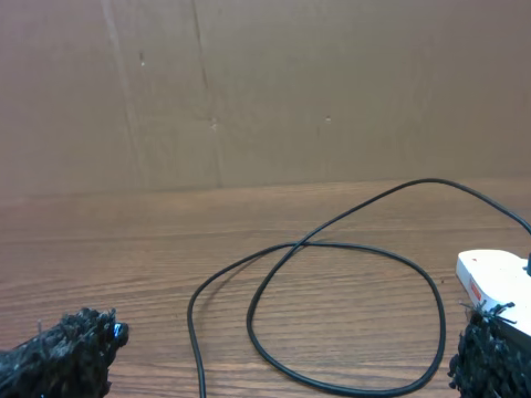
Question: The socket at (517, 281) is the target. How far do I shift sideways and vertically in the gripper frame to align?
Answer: 18.0 cm right; 11.0 cm down

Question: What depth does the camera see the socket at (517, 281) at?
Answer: Roughly 28.7 cm

